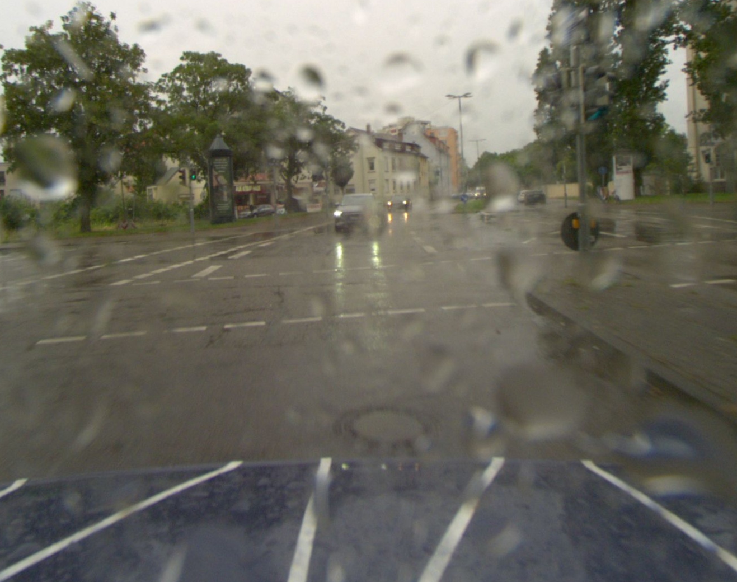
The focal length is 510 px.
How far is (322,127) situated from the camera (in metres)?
37.3

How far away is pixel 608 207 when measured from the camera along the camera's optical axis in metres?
36.2

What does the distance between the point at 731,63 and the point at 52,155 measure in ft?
148

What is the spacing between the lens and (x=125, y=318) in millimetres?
7410

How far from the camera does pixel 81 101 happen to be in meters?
22.9

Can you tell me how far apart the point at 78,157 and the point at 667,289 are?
28667 millimetres

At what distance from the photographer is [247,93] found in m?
31.8

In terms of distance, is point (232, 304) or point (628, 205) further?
point (628, 205)

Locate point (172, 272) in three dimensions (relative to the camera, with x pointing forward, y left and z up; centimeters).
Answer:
(1160, 460, 44)

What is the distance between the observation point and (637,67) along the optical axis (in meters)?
42.6

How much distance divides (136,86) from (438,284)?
24.0m

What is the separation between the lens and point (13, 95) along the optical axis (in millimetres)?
22751

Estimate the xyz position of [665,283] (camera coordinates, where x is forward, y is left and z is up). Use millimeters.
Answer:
(8946, -4842, 195)

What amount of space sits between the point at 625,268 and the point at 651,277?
1.07 m

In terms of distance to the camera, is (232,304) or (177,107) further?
(177,107)

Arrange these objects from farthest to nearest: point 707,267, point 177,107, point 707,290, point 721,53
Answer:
point 721,53 > point 177,107 > point 707,267 > point 707,290

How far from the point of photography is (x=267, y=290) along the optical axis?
9324 millimetres

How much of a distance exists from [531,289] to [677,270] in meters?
3.26

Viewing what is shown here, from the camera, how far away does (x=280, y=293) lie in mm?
9012

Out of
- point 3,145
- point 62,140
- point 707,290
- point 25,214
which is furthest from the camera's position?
point 25,214

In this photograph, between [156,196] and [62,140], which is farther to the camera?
[156,196]

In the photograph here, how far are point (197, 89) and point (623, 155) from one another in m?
32.3

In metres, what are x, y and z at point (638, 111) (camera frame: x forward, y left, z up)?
(43.09, -22.61, 15.31)
